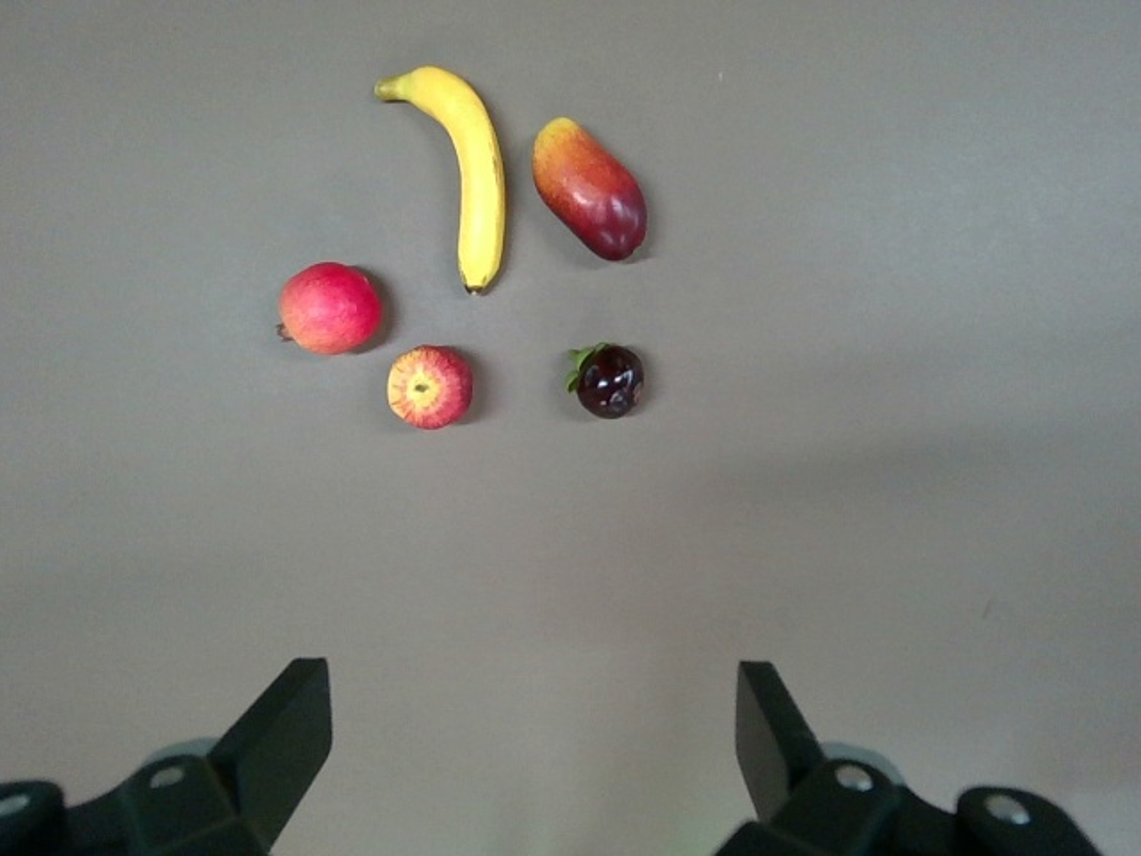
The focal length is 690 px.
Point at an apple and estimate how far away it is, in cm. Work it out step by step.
Pixel: (430, 378)
Edge pixels: (387, 386), (471, 386)
Apparent span = 471 - 387 = 84 px
True span ≈ 6.8 cm
Distance = focal length × true span / apparent span = 690 × 6.8 / 84 = 55.9 cm
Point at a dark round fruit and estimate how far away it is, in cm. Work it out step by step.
Pixel: (608, 378)
Edge pixels: (606, 345), (606, 418)
Apparent span = 418 - 345 = 73 px
True span ≈ 6.0 cm
Distance = focal length × true span / apparent span = 690 × 6.0 / 73 = 56.7 cm
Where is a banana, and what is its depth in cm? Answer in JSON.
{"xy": [441, 93], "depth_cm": 55.2}
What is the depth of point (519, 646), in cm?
66.2
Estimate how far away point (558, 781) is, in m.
0.684
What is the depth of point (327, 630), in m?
0.671
